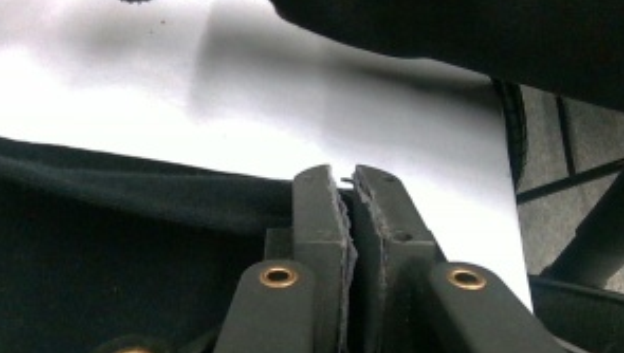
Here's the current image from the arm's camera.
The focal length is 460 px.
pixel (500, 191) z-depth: 7.6 inches
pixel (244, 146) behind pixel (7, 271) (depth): 1.7 inches
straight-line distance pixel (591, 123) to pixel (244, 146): 50.4 inches
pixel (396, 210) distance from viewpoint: 3.6 inches
